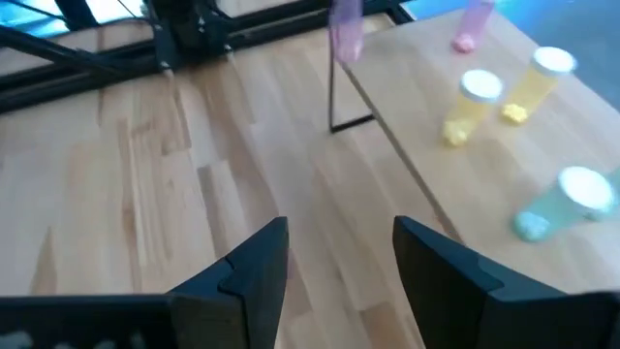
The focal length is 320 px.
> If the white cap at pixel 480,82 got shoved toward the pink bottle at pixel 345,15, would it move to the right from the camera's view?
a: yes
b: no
b: no
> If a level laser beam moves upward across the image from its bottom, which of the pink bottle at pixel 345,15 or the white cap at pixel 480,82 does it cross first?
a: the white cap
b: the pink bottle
a: the white cap
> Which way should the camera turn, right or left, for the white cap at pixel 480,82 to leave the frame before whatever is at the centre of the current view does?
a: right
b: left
b: left
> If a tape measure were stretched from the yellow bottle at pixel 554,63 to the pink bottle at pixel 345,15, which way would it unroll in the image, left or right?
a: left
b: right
a: left
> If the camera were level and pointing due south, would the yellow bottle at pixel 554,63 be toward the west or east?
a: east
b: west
b: west
